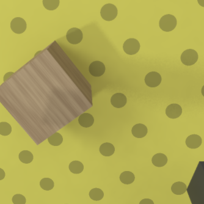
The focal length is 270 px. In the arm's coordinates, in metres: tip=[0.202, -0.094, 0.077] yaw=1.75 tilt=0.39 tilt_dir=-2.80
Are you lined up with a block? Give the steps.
Block: pixel (46, 93)
Going straight down, the gripper lands at: (82, 104)
Error right in the picture ~ -0.022 m
Error up in the picture ~ 0.022 m
Picture right, in the arm's axes = (cos(yaw), sin(yaw)) = (cos(1.75), sin(1.75)) = (-0.178, 0.984)
Picture up, in the arm's axes = (-sin(yaw), cos(yaw)) = (-0.984, -0.178)
Move = error right * picture right + error up * picture up = -0.022 * (-0.178, 0.984) + 0.022 * (-0.984, -0.178) = (-0.018, -0.026) m
Target = tip + move = (0.202, -0.094) + (-0.018, -0.026) = (0.184, -0.120) m
Length of the move = sqrt((-0.018)**2 + (-0.026)**2) = 0.032 m
Lined up (within 0.02 m)? 0.032 >= 0.02, so no
